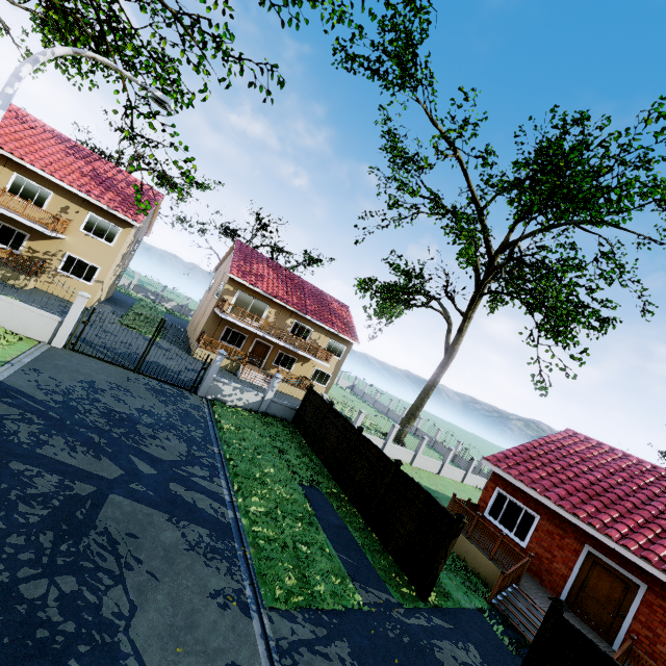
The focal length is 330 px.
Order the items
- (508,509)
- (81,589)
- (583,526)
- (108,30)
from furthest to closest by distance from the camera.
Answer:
(508,509) → (583,526) → (108,30) → (81,589)

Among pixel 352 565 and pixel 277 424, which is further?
pixel 277 424

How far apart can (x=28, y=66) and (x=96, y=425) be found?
29.0 ft

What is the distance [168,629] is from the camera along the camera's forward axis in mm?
5492

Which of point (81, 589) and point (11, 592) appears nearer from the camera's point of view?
point (11, 592)

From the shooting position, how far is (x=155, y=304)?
129 ft

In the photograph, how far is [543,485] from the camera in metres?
13.5

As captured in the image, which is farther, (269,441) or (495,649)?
(269,441)

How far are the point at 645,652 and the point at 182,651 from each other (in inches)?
523

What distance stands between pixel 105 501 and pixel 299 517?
17.7 feet

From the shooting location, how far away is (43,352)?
42.6ft

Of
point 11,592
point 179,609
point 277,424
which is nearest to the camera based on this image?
point 11,592

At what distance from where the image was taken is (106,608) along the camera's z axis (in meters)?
5.33

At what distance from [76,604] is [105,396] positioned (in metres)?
8.20

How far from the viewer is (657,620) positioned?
9.95m

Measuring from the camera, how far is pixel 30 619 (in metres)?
4.70

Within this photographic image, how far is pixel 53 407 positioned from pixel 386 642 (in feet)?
35.4

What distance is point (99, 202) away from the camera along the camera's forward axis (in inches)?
845

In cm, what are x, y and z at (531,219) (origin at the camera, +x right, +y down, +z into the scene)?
(1092, -628, 1834)

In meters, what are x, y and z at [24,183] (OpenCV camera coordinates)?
(-18.75, -9.07, 20.23)

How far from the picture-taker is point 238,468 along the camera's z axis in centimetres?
1157

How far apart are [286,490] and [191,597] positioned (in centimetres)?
555

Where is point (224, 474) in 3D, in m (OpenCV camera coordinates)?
(-3.59, 4.66, 11.01)
